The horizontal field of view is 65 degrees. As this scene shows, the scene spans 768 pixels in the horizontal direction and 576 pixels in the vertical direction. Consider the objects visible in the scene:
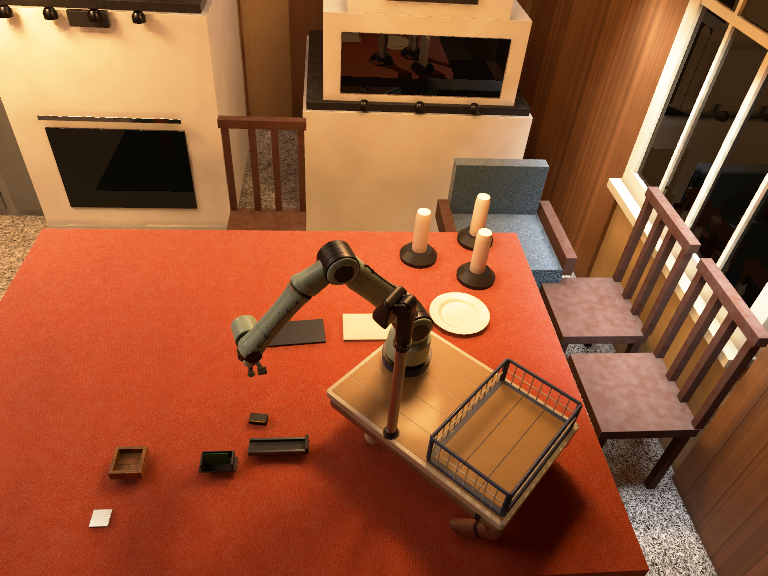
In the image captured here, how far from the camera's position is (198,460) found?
1.998 m

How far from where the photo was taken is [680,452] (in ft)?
9.652

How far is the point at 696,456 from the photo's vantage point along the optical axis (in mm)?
2767

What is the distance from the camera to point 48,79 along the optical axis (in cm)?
337.8

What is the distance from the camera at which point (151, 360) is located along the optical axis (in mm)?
2300

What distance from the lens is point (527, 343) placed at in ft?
8.208

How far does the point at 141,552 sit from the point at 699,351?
2.446m

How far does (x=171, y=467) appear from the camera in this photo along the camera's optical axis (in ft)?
6.470

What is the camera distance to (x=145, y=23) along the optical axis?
3.220 metres

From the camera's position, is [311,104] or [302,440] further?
[311,104]

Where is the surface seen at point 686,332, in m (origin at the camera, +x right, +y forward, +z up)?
(1.448, 2.893, -0.213)

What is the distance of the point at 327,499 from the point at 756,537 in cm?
174.1

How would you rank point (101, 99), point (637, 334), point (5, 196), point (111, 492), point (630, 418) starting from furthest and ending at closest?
point (5, 196)
point (101, 99)
point (637, 334)
point (630, 418)
point (111, 492)

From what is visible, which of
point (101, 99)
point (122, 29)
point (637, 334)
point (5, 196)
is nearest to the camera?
point (637, 334)

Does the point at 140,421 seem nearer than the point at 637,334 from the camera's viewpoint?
Yes

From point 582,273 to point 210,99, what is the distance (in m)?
2.569

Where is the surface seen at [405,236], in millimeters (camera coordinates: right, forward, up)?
(107, 2996, 255)

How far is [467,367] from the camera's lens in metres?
2.108

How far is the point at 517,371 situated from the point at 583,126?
224.6 cm

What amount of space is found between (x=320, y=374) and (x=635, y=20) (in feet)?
8.579

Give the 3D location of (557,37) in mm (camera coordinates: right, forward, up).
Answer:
(1265, 4404, 1826)

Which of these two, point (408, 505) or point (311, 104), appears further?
point (311, 104)

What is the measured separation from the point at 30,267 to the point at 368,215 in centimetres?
208.7
